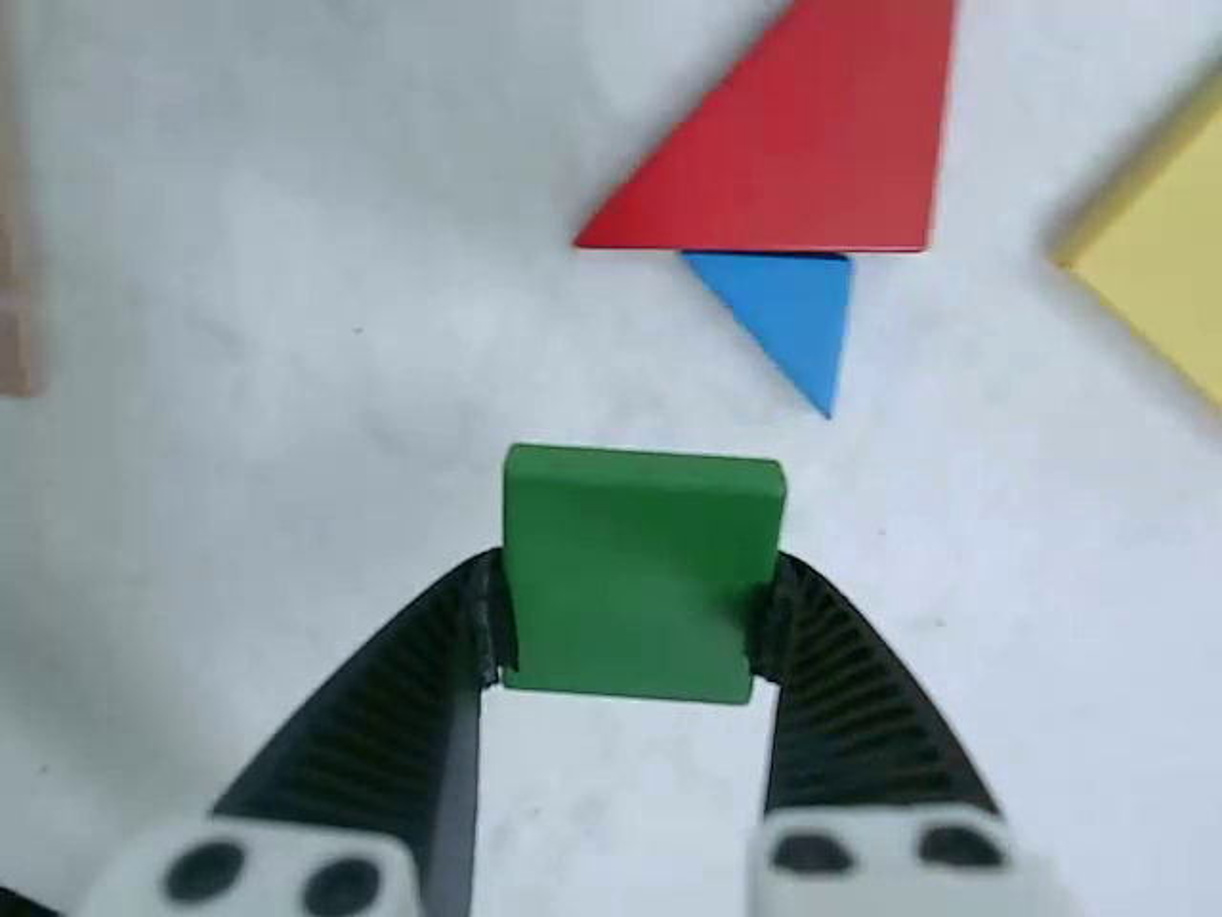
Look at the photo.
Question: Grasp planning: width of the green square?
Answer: Approx. 3.9 centimetres

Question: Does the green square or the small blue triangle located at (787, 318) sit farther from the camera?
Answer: The small blue triangle

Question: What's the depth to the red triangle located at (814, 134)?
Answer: Approx. 15.9 centimetres

